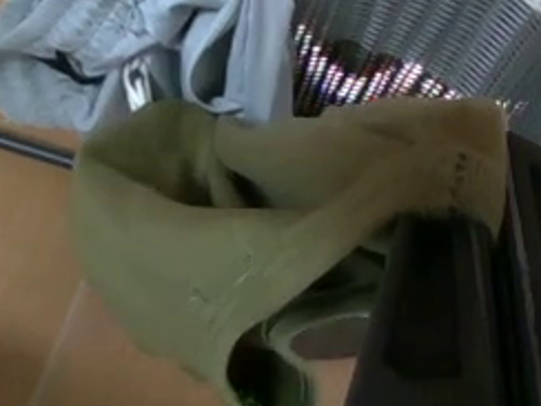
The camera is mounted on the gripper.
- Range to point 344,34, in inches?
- 33.9 in
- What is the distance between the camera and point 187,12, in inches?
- 17.5 in
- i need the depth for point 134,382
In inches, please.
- 30.6 in
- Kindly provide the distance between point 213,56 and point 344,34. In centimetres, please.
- 43.6 cm
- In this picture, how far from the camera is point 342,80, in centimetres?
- 88.9 cm
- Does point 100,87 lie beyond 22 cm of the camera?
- yes
